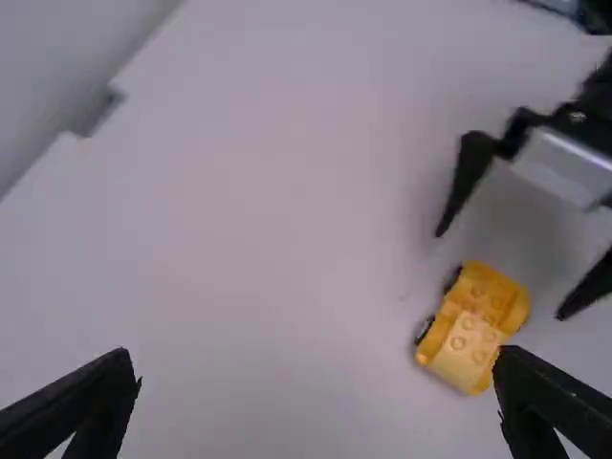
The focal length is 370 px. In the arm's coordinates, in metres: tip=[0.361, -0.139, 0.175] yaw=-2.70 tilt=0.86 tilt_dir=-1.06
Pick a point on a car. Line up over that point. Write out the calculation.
Car: at (474, 327)
Where the gripper would land: (339, 382)
Offset right in the picture ≈ 0.099 m
Offset up in the picture ≈ 0.035 m
Picture right, in the arm's axes = (cos(yaw), sin(yaw)) = (cos(-2.70), sin(-2.70)) = (-0.904, -0.427)
Picture up, in the arm's axes = (-sin(yaw), cos(yaw)) = (0.427, -0.904)
Move = offset right · picture right + offset up · picture up = 0.099 · (-0.904, -0.427) + 0.035 · (0.427, -0.904) = (-0.075, -0.074) m
Target = tip + move = (0.361, -0.139) + (-0.075, -0.074) = (0.286, -0.213) m
Length of the move = √((-0.075)² + (-0.074)²) = 0.105 m
Lined up before the move (within 0.02 m)? 0.105 ≥ 0.02, so no
